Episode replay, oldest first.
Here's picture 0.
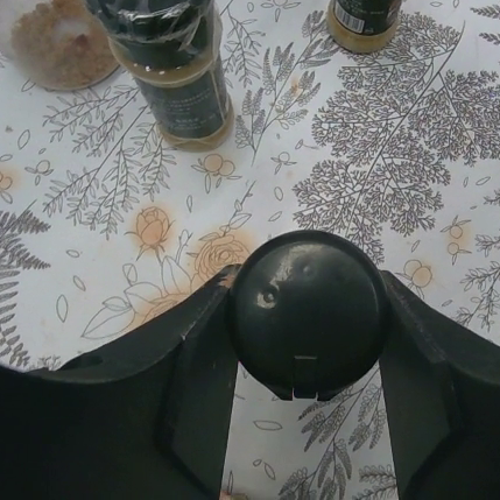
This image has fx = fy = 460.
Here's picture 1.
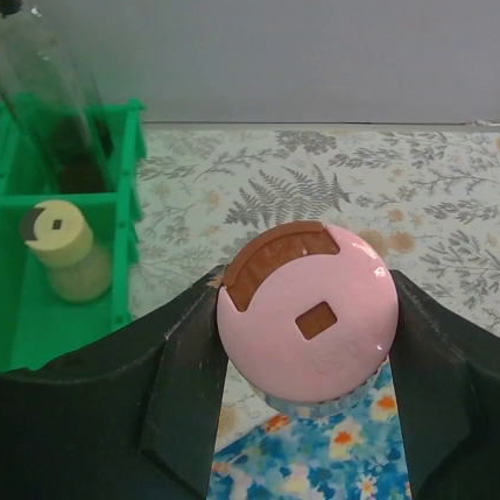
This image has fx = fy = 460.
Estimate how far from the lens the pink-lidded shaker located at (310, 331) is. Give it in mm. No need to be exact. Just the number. 116
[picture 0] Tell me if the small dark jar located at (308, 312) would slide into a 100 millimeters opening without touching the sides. yes
